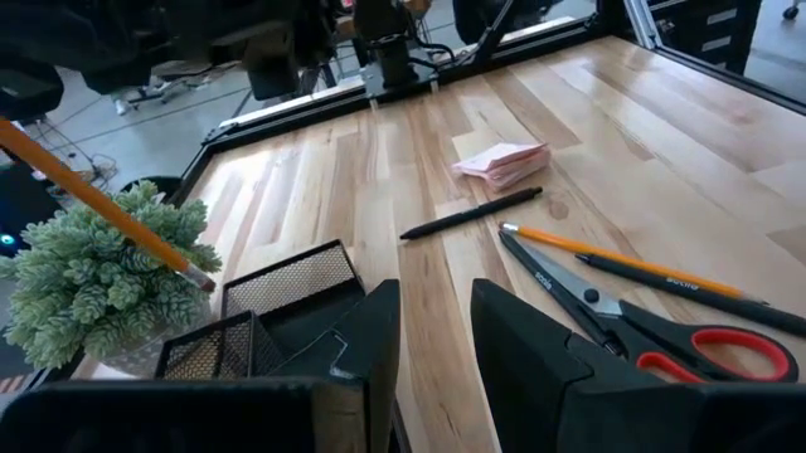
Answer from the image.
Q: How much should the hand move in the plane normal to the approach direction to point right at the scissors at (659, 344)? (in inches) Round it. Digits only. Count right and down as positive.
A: (6, 4)
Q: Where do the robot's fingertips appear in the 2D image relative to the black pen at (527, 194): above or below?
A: Below
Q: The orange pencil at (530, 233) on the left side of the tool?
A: No
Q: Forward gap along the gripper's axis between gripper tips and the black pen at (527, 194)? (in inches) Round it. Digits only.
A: 11
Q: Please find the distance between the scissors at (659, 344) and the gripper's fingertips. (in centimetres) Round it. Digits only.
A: 21
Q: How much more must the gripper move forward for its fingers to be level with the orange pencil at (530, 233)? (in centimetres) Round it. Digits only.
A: 23
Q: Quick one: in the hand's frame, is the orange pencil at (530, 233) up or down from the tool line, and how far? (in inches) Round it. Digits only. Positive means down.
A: 3
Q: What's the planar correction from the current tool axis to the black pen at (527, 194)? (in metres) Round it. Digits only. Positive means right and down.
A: (0.11, 0.05)
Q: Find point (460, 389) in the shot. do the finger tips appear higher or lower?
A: Higher
